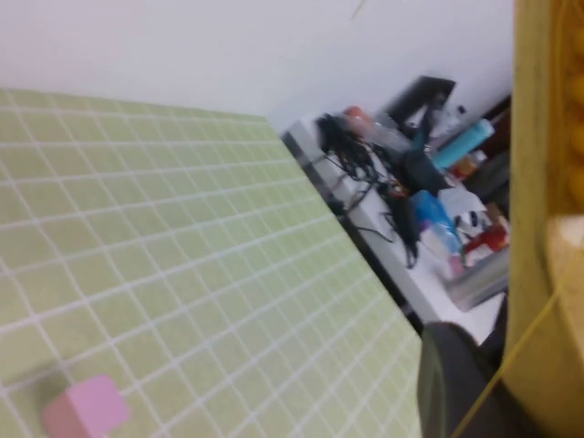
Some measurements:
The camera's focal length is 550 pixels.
Q: Now find how far the spot at pixel 168,405 is from the spot at pixel 350,315. [cm]
A: 37.2 centimetres.
Q: Please determine whether the spot at pixel 305,161 is closer to the camera than the spot at pixel 192,373.
A: No.
Q: Which of the spot at pixel 350,315 or the spot at pixel 473,31 is the shorter distance from the camera?
A: The spot at pixel 350,315.
Q: Does the spot at pixel 41,329 lie beyond 27 centimetres of the camera?
A: Yes.
